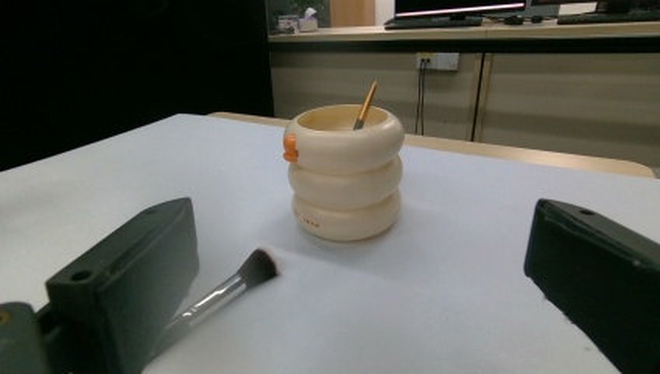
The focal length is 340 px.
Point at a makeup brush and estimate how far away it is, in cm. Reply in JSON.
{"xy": [257, 270], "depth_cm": 25.3}
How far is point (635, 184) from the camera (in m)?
0.345
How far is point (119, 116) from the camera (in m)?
1.227
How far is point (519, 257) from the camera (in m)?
0.262
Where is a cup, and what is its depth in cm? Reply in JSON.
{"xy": [344, 167], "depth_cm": 25.5}
